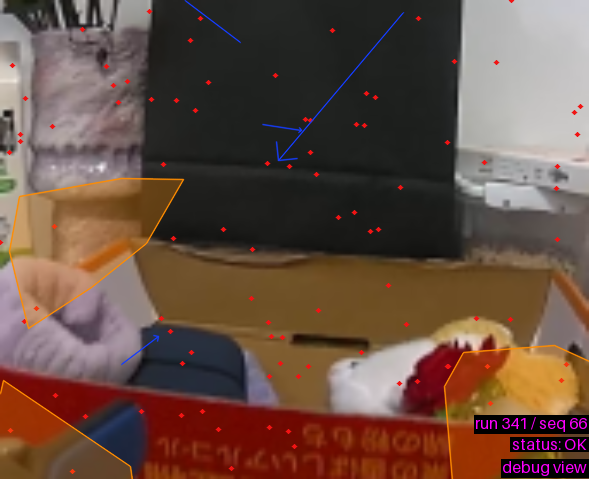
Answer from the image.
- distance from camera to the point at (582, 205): 43.3 cm.
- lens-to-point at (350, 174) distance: 47.5 cm.
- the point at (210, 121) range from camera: 49.6 cm.
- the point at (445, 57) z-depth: 43.2 cm.
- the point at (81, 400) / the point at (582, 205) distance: 36.2 cm.
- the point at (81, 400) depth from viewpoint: 26.0 cm.
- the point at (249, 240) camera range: 50.5 cm.
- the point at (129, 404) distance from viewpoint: 12.5 cm.
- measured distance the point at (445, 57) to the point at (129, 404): 37.5 cm.
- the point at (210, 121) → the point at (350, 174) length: 11.9 cm.
